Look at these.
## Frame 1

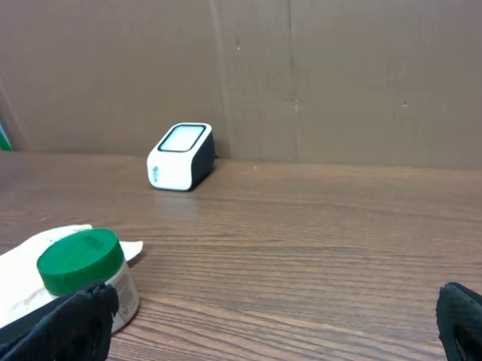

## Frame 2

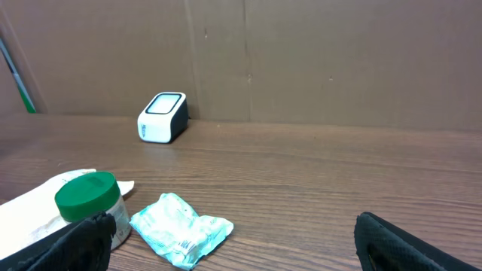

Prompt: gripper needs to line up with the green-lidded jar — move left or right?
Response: left

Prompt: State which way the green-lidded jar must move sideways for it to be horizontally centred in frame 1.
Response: right

